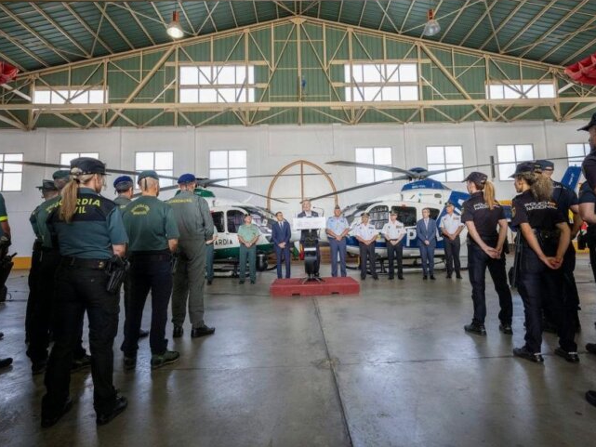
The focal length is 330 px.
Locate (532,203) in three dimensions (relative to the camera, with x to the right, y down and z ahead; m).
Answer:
(2.09, -0.18, 2.85)

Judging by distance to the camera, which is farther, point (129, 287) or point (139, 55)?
point (139, 55)

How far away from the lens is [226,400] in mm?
2177

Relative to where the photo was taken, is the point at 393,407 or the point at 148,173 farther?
the point at 148,173

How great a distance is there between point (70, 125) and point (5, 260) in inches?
557

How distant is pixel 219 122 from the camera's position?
14.1 meters

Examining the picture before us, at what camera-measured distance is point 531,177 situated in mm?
2869

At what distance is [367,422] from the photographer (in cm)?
186

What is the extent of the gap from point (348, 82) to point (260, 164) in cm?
505

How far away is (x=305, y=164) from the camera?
13.8m

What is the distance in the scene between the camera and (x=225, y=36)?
1376cm

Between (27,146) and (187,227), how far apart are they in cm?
1429

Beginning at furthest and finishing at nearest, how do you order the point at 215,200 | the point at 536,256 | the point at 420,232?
the point at 215,200, the point at 420,232, the point at 536,256

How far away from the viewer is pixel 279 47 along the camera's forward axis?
1380cm

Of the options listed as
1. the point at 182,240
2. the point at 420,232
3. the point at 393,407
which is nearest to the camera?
the point at 393,407

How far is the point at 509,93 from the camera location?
1382 cm

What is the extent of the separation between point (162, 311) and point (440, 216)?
729cm

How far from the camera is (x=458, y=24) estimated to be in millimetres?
12269

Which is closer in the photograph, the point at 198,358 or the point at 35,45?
the point at 198,358

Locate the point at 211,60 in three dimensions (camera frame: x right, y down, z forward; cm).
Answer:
(-357, -675, 1362)

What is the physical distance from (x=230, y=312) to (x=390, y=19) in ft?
43.3

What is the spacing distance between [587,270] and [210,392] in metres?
9.88

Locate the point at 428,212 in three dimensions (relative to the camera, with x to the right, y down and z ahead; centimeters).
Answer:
(306, -26, 759)
